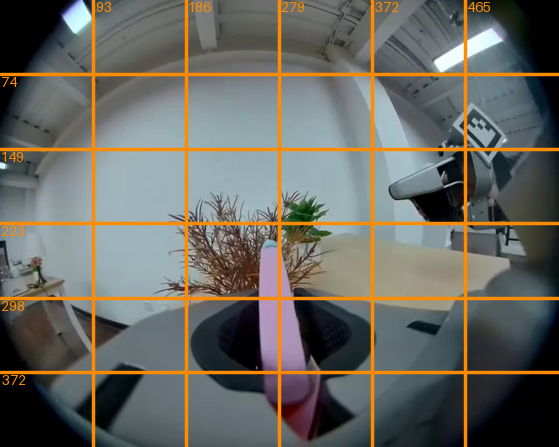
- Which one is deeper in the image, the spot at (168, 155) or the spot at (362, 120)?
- The spot at (362, 120).
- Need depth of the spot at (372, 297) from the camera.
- 0.269 meters.
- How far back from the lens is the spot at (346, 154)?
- 1.024 meters.
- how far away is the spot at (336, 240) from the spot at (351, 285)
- 0.527 meters.
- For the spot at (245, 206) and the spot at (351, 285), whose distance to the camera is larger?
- The spot at (245, 206).
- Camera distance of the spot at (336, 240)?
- 0.836 meters.
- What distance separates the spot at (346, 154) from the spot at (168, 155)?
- 1.409 meters.
